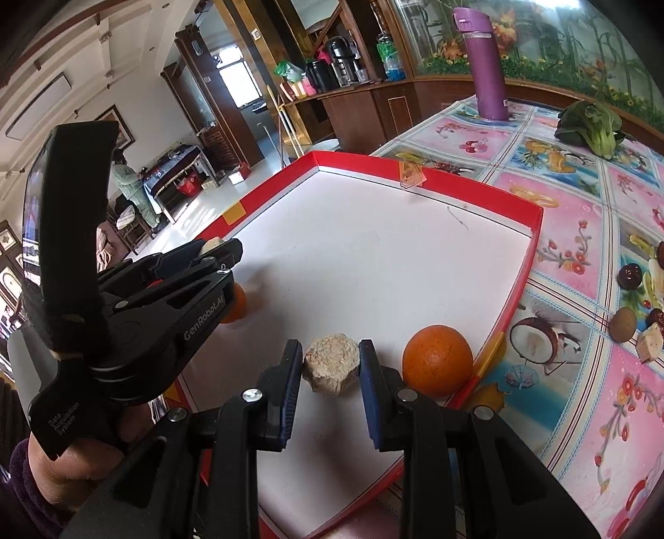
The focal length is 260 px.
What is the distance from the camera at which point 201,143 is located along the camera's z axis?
144.92 inches

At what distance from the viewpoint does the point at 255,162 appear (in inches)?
128.57

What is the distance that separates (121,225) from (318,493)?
3.819m

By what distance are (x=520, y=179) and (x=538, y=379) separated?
207 mm

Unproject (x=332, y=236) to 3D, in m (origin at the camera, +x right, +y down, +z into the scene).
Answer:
(0.003, -0.036, 0.210)

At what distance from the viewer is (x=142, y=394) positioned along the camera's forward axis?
0.063 metres

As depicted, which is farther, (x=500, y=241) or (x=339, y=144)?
(x=339, y=144)

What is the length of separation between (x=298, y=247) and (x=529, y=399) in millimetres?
199

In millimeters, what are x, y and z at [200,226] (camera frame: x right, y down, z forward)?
(-1372, -579, 2442)

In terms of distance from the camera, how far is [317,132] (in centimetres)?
184.3

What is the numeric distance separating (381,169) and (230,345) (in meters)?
0.207

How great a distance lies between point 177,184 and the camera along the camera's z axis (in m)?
3.294

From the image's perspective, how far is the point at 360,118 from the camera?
4.223 feet

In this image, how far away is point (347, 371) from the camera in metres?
0.106

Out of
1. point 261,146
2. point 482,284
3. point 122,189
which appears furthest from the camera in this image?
point 261,146

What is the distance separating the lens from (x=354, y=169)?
0.261 meters

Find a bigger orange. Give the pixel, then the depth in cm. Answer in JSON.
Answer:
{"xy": [438, 361], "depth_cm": 9.3}

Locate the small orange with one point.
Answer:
[238, 305]

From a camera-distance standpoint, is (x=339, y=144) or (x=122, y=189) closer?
(x=339, y=144)
